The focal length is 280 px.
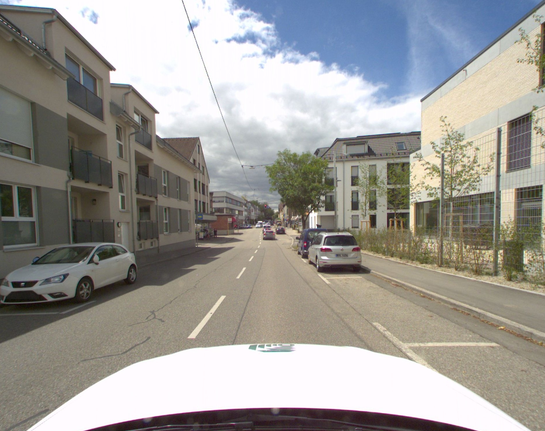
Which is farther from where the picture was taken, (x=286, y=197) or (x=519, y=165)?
(x=286, y=197)

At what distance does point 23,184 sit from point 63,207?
175 cm

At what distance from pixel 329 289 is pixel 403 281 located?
225cm

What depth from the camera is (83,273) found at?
21.9 ft

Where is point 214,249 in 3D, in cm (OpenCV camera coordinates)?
(-538, 318, 2581)

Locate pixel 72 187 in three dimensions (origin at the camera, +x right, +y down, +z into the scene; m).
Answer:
(-8.84, -1.19, 12.37)

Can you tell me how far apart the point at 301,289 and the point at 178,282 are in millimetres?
4104

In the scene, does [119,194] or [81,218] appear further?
[119,194]

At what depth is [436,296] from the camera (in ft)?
20.9

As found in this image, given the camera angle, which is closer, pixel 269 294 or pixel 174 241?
pixel 269 294

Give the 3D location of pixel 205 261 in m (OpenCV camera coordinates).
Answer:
(-3.84, 2.60, 15.81)

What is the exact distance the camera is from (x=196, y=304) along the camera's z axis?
6.08 meters

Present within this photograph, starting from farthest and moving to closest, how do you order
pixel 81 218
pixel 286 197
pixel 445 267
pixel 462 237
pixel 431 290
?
pixel 286 197, pixel 81 218, pixel 445 267, pixel 462 237, pixel 431 290

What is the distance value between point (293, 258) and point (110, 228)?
32.7ft

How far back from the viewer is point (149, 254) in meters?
18.7

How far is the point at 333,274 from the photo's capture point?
1047 centimetres

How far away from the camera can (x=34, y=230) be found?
389 inches

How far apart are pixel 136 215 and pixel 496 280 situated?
1741 cm

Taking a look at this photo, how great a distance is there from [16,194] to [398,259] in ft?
49.7

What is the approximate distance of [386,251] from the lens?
1529cm

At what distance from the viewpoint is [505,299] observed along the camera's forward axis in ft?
18.6

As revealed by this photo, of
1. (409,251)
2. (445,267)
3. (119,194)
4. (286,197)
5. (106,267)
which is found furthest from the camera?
(286,197)

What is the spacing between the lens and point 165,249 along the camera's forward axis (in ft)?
70.7
